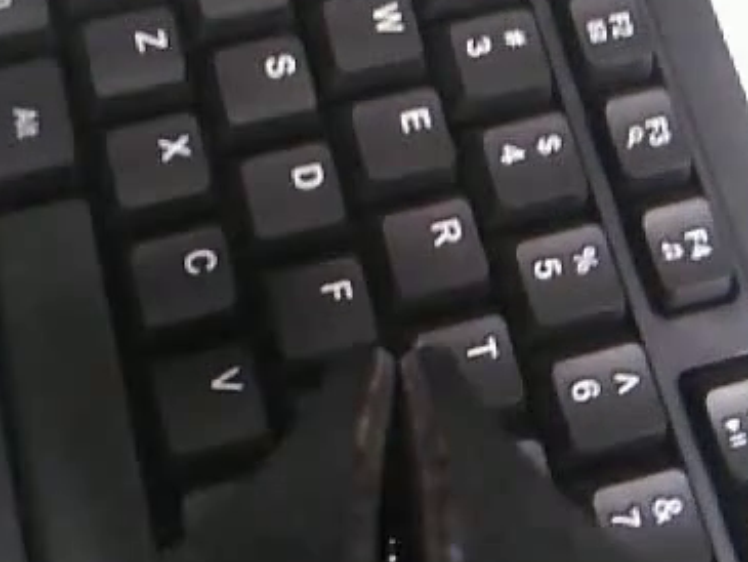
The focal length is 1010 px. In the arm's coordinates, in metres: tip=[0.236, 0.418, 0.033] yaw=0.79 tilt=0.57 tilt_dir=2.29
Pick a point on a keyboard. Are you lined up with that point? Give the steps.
Keyboard: at (142, 48)
Going straight down, the gripper lands at: (380, 461)
Error right in the picture ~ -0.039 m
Error up in the picture ~ 0.062 m
Picture right, in the arm's axes = (cos(yaw), sin(yaw)) = (cos(0.79), sin(0.79)) = (0.704, 0.710)
Picture up, in the arm's axes = (-sin(yaw), cos(yaw)) = (-0.710, 0.704)
Move = error right * picture right + error up * picture up = -0.039 * (0.704, 0.710) + 0.062 * (-0.710, 0.704) = (-0.071, 0.016) m
Goal = tip + move = (0.236, 0.418) + (-0.071, 0.016) = (0.165, 0.434) m
Length of the move = sqrt((-0.071)**2 + 0.016**2) = 0.073 m
Lined up (within 0.02 m)? 0.073 >= 0.02, so no
